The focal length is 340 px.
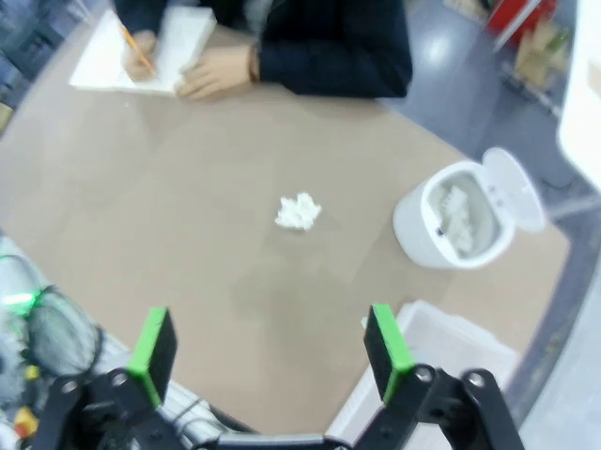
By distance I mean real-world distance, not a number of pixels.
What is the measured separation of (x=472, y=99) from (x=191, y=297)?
166.6 cm

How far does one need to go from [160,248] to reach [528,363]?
1.740m

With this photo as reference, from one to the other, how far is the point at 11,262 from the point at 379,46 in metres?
0.931

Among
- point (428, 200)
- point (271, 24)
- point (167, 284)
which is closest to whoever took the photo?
point (428, 200)

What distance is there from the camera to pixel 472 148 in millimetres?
1492

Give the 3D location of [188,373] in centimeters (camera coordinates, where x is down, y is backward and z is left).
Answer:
(23.1, -51.1, 18.6)

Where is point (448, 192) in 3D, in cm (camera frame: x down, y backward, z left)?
(-6.3, -49.4, -22.8)

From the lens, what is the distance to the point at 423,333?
1.660 feet

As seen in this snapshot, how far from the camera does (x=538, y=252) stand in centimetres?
54.0

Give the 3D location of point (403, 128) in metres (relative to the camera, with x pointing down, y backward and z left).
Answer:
(-0.183, -0.560, -0.178)

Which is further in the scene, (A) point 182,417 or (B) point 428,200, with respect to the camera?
(A) point 182,417

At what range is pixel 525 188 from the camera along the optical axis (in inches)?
12.56

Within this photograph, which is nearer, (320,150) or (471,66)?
(320,150)

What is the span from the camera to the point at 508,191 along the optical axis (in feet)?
1.227

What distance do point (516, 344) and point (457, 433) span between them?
57.3 centimetres

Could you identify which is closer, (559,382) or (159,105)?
(159,105)

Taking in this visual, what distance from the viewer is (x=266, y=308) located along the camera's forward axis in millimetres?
523

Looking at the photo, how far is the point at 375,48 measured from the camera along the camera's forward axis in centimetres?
49.1

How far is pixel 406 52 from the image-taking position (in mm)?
497

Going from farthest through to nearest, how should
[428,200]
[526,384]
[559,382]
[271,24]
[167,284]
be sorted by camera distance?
[526,384] → [559,382] → [271,24] → [167,284] → [428,200]

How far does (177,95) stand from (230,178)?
186mm

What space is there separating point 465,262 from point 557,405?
1.458m

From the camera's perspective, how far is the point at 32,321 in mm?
623
